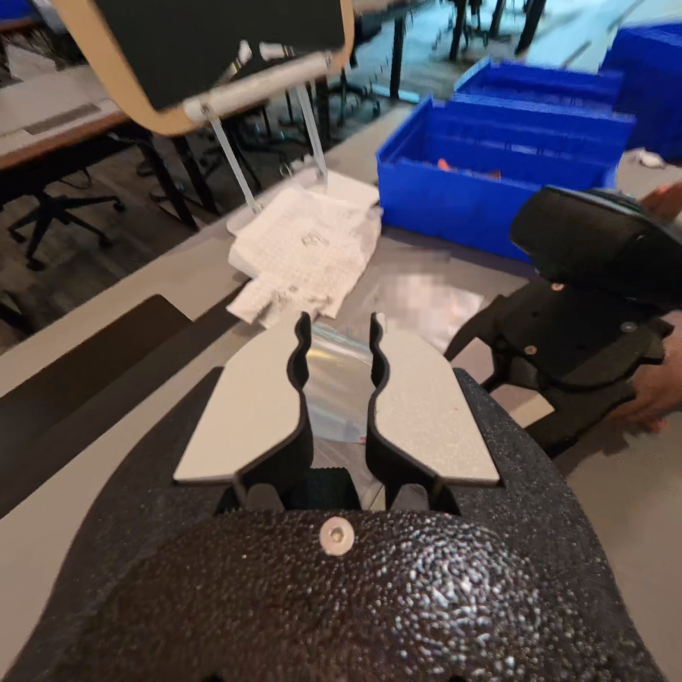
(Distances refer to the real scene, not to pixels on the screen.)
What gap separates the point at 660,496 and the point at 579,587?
30.6cm

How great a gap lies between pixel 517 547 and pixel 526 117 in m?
0.57

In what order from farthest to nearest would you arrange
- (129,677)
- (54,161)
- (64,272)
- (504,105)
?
(64,272) > (54,161) > (504,105) > (129,677)

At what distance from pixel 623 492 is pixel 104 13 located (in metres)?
0.61

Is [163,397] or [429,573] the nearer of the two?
[429,573]

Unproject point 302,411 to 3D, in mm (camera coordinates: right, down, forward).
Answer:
(-10, 19, 77)

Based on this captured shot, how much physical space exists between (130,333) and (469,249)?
0.46 meters

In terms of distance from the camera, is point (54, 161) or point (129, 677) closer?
point (129, 677)

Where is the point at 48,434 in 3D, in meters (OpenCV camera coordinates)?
(-0.295, 0.095, 0.289)

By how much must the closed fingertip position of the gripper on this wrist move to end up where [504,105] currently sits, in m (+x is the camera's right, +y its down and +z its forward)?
(0.241, -0.336, 0.279)

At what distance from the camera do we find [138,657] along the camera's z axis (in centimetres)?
3.7

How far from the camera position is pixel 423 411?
77 mm

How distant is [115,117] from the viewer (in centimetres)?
109.0

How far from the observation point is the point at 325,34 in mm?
380

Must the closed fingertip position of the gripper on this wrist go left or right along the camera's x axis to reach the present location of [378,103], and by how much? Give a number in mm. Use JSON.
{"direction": "right", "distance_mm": 343}

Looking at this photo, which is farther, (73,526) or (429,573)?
(73,526)

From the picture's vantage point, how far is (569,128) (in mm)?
405

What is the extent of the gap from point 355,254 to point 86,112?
4.735 ft

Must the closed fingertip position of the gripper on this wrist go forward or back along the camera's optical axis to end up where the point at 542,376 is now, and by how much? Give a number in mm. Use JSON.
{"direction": "forward", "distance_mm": 20}

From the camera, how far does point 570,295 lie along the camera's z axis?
165 millimetres

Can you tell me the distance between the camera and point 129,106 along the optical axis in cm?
29.3

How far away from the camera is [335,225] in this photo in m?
0.41

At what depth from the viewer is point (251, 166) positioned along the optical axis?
2187 millimetres

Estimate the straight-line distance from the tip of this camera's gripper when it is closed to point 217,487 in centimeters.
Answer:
9.6

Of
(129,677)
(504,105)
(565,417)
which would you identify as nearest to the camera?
(129,677)

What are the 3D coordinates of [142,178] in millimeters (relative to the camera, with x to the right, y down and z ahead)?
(-1532, -1250, 2206)

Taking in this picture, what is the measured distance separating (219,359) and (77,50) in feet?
10.06
